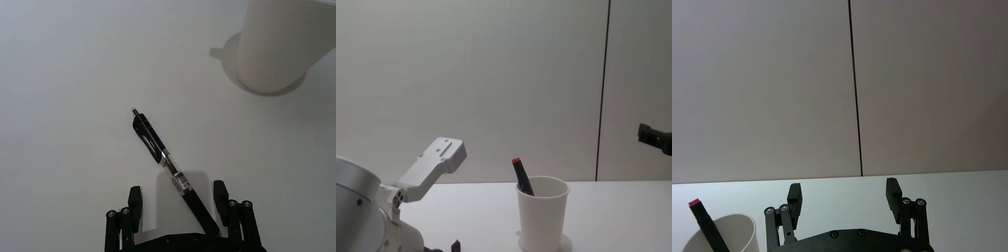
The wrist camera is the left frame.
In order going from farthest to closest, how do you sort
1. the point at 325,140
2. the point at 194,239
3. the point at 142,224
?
the point at 325,140
the point at 142,224
the point at 194,239

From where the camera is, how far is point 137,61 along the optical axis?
0.23 meters

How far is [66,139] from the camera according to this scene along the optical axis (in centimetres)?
19.6

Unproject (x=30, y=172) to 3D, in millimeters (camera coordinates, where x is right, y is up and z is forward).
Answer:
(-124, -45, 184)

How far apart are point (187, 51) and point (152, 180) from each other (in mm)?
143

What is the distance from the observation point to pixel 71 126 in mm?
201

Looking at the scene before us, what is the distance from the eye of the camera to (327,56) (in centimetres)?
23.3

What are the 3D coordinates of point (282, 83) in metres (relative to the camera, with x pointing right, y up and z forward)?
(0.105, 0.037, 0.190)

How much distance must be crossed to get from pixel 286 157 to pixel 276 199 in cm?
4.0

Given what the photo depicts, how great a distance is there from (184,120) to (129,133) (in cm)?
5.4

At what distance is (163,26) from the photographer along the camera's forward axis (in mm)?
245

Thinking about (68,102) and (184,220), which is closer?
(184,220)

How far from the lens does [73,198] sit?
0.18 m

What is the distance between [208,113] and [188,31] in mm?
105

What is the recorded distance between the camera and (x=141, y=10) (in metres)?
0.26

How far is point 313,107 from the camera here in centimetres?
21.0

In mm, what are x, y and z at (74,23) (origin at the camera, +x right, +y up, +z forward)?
(-116, 122, 253)

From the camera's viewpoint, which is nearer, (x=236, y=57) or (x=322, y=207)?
(x=322, y=207)

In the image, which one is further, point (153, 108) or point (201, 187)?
point (153, 108)

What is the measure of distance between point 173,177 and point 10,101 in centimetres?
18.5

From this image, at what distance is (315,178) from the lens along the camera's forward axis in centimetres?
18.8

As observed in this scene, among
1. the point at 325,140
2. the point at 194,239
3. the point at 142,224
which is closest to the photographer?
the point at 194,239

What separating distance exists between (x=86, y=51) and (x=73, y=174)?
137 millimetres
